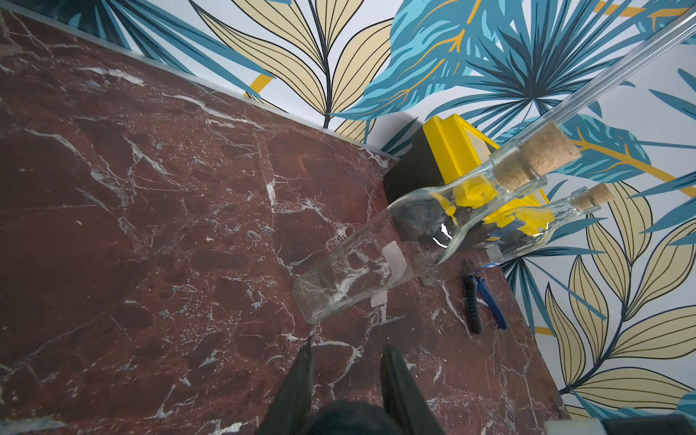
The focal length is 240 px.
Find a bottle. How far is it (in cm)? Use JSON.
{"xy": [414, 233], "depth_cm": 17.1}
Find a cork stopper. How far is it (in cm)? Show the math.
Pixel: (549, 150)
Endpoints: (522, 144), (545, 174)
Apparent span = sqrt((545 - 522)^2 + (174 - 144)^2) = 38 px
Physical span: about 1.9 cm
Distance = focal length * physical span / apparent span = 240 * 1.9 / 38 = 12.0 cm
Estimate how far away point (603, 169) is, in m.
0.572
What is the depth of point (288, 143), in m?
0.413
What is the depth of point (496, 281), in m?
0.629
